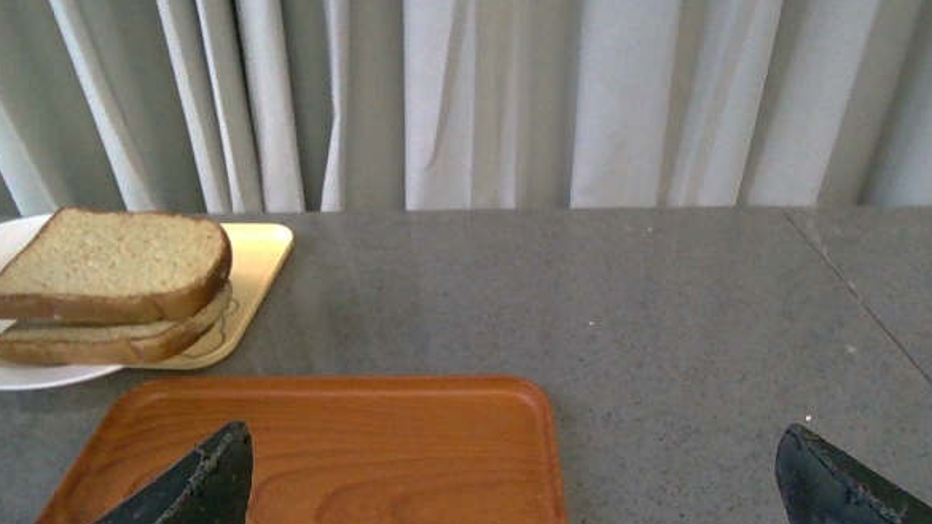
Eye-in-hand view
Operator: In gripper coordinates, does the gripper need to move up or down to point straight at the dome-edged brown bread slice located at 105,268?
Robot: In the end effector's frame, pointing straight at the dome-edged brown bread slice located at 105,268 requires the gripper to move down.
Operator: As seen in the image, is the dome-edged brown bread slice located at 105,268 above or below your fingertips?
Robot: In the image, the dome-edged brown bread slice located at 105,268 is above the fingertips.
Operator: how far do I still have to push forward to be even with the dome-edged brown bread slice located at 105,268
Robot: The approach depth from the fingertips to the dome-edged brown bread slice located at 105,268 is about 31.6 cm.
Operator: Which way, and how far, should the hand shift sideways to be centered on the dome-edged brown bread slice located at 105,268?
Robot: Taken left-right from the claw, the dome-edged brown bread slice located at 105,268 is located 25.9 cm to the left.
